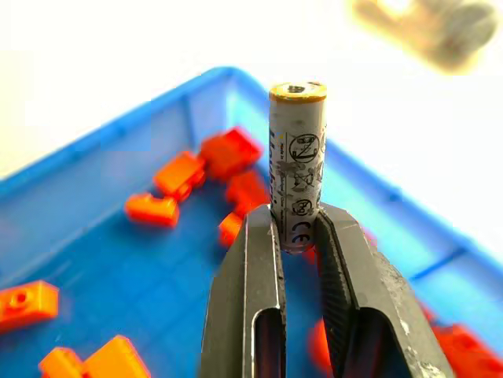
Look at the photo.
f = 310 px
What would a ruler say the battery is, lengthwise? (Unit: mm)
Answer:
48 mm
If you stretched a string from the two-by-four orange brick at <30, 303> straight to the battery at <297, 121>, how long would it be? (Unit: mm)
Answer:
174 mm
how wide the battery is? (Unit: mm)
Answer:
14 mm
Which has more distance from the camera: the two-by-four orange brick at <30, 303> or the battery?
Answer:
the two-by-four orange brick
